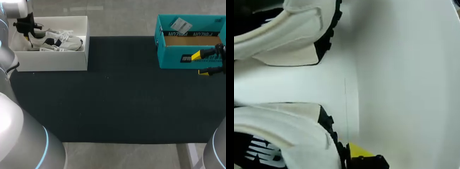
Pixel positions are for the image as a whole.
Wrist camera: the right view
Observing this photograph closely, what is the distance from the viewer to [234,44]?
0.066 m

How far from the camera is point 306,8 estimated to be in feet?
0.234

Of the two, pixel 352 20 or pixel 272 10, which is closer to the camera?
pixel 272 10

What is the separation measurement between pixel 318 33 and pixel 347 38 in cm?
7.0

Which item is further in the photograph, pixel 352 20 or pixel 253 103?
pixel 352 20

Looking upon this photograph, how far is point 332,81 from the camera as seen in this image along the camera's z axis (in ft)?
0.537

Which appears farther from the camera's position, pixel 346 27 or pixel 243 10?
pixel 346 27

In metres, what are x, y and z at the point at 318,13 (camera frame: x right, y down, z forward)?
(-0.019, -0.052, 0.082)

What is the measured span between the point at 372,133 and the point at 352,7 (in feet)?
0.558

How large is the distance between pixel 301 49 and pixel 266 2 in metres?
0.075

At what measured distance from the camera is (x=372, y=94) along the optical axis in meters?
0.135

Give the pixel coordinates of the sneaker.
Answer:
(259, 138)

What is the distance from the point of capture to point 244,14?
0.328 feet

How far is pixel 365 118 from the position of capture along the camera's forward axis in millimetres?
151

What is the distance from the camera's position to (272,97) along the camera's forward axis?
5.75 inches

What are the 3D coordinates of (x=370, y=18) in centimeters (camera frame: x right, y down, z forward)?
(2.6, -7.1, 12.5)

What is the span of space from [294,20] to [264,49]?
0.123 feet

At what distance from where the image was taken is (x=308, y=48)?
0.428 ft
